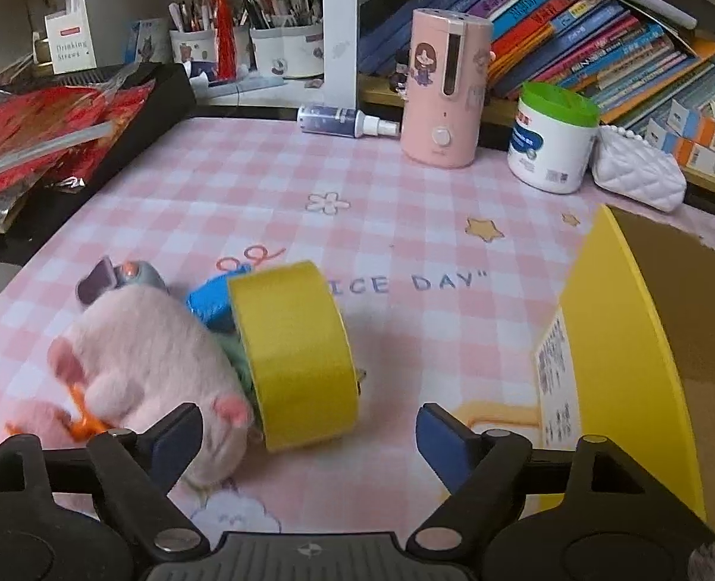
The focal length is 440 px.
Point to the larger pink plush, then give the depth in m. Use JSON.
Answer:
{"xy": [145, 380], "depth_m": 0.175}

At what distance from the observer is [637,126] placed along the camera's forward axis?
516mm

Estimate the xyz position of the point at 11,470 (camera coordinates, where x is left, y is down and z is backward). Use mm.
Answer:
(67, 35, -62)

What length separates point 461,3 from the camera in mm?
476

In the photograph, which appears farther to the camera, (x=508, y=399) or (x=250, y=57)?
(x=250, y=57)

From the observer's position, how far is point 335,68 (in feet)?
1.577

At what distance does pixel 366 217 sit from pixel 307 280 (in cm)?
19.5

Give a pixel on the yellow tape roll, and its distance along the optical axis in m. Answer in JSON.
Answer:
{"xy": [300, 356], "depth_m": 0.179}

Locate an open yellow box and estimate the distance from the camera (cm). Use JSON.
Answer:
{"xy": [621, 362], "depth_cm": 16.1}

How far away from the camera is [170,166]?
441mm

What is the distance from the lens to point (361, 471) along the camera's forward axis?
0.711 ft

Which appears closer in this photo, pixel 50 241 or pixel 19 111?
pixel 50 241

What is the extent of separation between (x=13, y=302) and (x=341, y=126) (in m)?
0.386

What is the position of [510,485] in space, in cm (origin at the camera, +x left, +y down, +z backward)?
(-2.9, 3.5, -7.2)

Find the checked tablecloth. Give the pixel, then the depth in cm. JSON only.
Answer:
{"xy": [264, 195], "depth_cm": 39.8}

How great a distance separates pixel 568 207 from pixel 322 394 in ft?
1.204

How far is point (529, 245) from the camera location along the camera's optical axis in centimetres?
37.1

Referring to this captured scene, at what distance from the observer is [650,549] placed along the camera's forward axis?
4.8 centimetres

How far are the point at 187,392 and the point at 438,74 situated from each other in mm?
366

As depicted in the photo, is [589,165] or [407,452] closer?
[407,452]

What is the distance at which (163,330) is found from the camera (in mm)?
187
